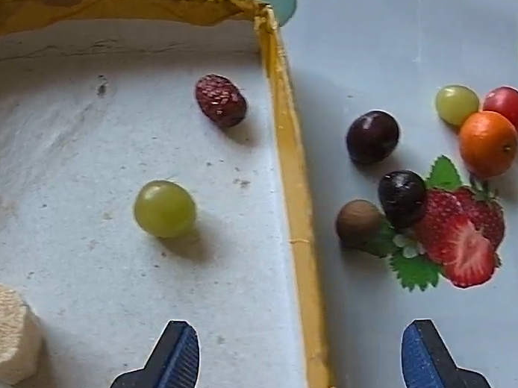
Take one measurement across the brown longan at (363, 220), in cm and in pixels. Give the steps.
Real size ~ 2.1 cm
Endpoints: (338, 233), (380, 212)
Apparent size = sqrt((380 - 338)**2 + (233 - 212)**2) = 47 px
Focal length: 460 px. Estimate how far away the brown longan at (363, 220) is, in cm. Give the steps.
Depth = focal length * real size / apparent size = 460 * 2.1 / 47 = 20.6 cm
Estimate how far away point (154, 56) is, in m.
0.23
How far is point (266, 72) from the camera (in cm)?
23.0
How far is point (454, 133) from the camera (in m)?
0.26
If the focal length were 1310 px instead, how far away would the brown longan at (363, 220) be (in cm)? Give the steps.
Depth = focal length * real size / apparent size = 1310 * 2.1 / 47 = 58.5 cm
